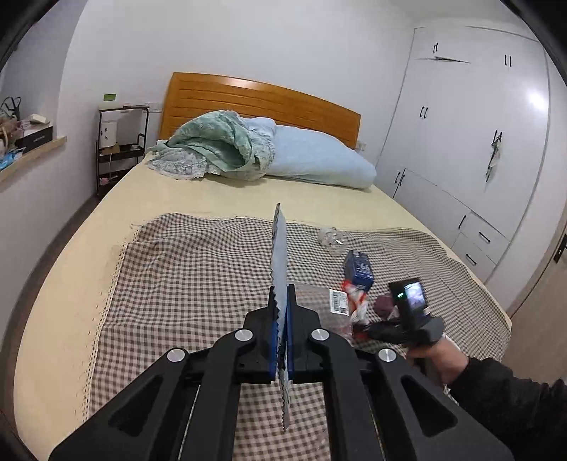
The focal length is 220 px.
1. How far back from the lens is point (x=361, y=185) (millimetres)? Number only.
1426
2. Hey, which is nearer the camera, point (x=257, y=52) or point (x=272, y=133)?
point (x=272, y=133)
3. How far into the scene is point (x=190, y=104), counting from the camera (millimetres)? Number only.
1299
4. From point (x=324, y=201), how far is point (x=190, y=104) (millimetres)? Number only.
1224
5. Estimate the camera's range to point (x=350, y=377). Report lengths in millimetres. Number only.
62
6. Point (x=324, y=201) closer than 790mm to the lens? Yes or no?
no
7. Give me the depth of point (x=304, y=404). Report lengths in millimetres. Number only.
264
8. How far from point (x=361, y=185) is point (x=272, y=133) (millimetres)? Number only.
749
